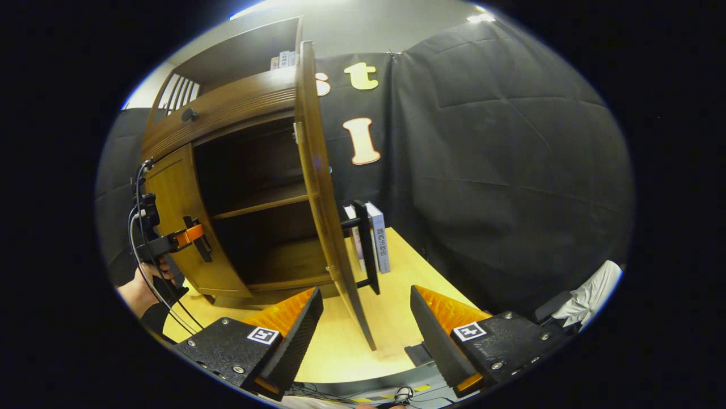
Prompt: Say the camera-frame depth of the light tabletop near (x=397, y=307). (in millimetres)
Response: 409 millimetres.

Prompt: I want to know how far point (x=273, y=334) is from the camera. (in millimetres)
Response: 62 millimetres.

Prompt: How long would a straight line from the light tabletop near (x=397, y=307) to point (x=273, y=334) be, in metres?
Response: 0.432 metres.

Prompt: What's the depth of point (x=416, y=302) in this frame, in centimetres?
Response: 11.9 centimetres.

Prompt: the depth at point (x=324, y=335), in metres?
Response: 0.367 metres.

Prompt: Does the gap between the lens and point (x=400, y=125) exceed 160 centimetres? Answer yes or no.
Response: No.

